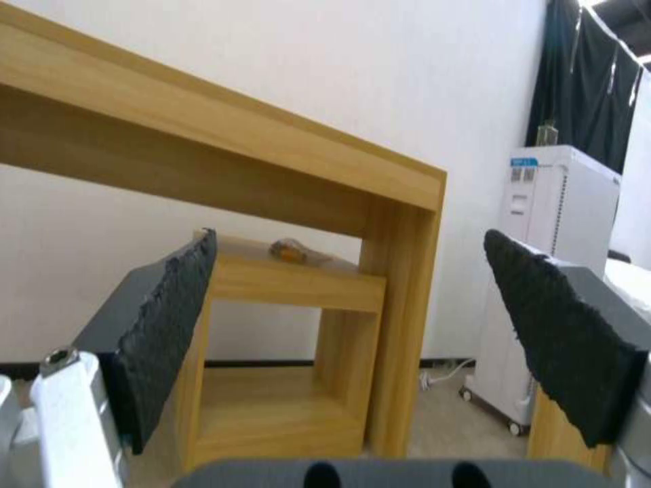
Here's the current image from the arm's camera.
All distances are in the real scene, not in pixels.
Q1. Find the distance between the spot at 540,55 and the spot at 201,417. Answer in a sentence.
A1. The Euclidean distance from the spot at 540,55 to the spot at 201,417 measures 2.723 m.

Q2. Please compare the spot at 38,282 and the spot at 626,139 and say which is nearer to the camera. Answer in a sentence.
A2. Checking the spot at 38,282 against the spot at 626,139, the one with less depth is the spot at 38,282.

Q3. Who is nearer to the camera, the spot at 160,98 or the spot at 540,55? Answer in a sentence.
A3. Between the spot at 160,98 and the spot at 540,55, the one more in the foreground is the spot at 160,98.

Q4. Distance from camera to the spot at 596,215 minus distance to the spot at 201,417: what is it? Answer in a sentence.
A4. Along the optical axis, the spot at 596,215 is offset behind the spot at 201,417 by 0.459 m.

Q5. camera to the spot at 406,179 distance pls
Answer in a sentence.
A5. Relative to the camera, the spot at 406,179 sits at a depth of 0.969 m.

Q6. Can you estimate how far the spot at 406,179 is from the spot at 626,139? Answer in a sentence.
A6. A straight line from the spot at 626,139 to the spot at 406,179 would be 3.151 m long.

